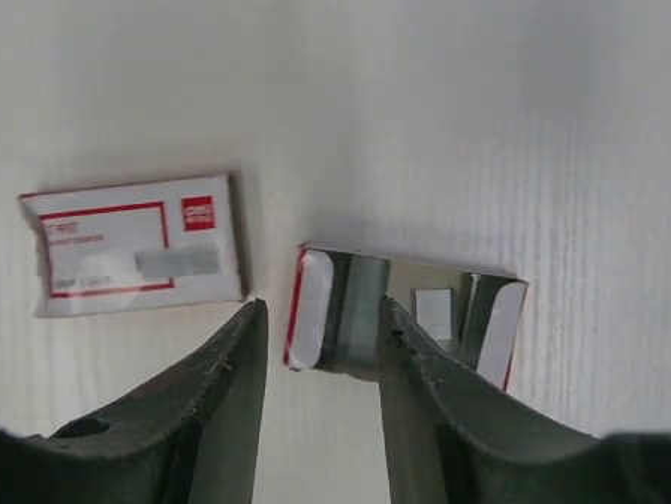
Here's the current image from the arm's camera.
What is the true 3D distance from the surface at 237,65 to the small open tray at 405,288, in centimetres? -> 8.7 centimetres
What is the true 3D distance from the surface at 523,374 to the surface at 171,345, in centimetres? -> 11.4 centimetres
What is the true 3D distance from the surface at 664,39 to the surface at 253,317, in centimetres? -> 14.5 centimetres
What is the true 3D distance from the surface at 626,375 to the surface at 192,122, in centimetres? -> 15.9 centimetres
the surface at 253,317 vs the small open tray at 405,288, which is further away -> The small open tray at 405,288
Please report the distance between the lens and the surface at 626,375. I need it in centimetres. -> 18.5 centimetres
